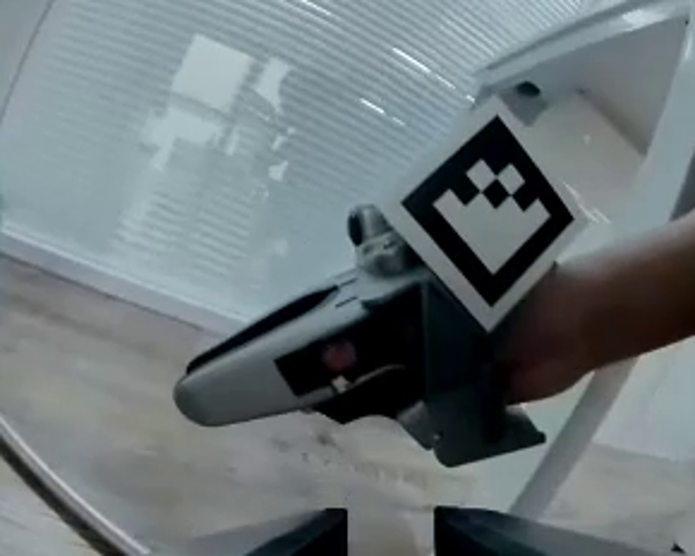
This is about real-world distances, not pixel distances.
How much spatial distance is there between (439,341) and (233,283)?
70.3cm

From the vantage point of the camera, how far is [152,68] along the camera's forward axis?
64.7cm

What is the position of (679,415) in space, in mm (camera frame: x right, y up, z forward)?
(1570, -603, 1217)

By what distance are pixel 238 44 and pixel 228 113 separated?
0.465ft

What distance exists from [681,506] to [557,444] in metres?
1.166

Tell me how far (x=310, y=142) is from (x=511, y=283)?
68.4 centimetres

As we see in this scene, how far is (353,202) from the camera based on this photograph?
2.550 feet

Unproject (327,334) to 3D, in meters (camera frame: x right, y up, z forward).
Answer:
(-0.008, -0.022, 0.138)

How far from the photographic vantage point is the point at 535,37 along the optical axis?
546mm

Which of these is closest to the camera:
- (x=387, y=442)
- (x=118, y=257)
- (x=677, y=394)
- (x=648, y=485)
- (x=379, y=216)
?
(x=379, y=216)

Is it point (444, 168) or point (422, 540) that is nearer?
point (444, 168)

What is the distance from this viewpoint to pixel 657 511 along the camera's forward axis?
2.110 feet

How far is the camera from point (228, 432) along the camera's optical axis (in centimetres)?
45.7

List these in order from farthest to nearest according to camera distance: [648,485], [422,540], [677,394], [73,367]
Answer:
[677,394] > [648,485] > [73,367] > [422,540]

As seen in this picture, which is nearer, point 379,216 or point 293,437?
point 379,216

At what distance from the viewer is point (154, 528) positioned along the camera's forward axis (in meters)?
0.266

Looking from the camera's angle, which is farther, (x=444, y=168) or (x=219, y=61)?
(x=219, y=61)

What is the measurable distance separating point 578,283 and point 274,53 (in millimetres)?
742

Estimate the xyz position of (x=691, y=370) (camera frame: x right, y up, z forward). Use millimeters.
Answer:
(1515, -355, 1154)

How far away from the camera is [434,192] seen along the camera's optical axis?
4.73 inches

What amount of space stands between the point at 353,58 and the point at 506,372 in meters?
0.744

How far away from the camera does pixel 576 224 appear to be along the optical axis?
124mm

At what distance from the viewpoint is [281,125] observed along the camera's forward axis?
717 mm
